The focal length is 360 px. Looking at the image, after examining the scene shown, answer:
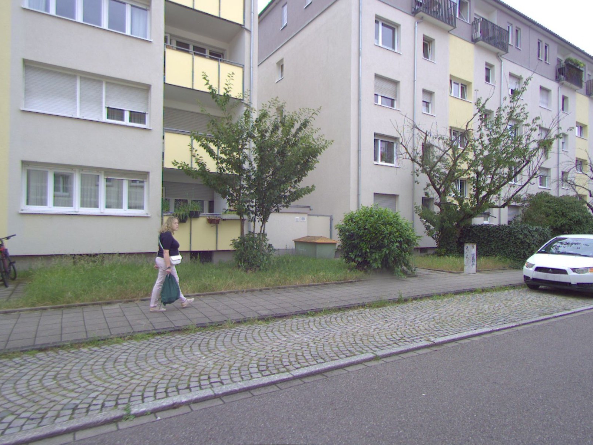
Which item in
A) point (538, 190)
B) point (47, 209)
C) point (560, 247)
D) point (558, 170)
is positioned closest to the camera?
point (47, 209)

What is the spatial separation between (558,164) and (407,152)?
766 inches

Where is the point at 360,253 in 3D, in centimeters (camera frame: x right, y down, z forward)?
(192, 91, 1106)

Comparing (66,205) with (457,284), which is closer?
(457,284)

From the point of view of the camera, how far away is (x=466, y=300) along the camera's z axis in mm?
8041

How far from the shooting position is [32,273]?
9064 mm

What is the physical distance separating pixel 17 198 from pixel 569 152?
35.3 m

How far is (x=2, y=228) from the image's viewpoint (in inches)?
386

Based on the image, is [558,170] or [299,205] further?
[558,170]

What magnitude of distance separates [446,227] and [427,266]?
3946 mm

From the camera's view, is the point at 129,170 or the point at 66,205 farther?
the point at 129,170

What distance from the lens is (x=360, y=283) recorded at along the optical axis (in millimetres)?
9350

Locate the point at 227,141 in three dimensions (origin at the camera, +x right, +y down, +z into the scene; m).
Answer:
(-1.81, -2.03, 9.47)

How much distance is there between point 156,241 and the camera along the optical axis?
6084 millimetres

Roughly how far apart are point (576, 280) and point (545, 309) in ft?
8.22

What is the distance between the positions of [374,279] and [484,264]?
6027 millimetres

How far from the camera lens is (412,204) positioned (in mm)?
17812

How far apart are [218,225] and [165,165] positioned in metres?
2.73

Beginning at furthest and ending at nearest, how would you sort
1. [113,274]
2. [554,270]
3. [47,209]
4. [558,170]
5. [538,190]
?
[558,170] > [538,190] > [47,209] > [554,270] > [113,274]

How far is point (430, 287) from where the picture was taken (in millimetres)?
8903

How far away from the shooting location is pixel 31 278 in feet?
25.0

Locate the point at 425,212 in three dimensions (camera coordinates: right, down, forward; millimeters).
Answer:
(5757, -416, 16543)

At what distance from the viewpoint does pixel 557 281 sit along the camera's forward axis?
948 cm
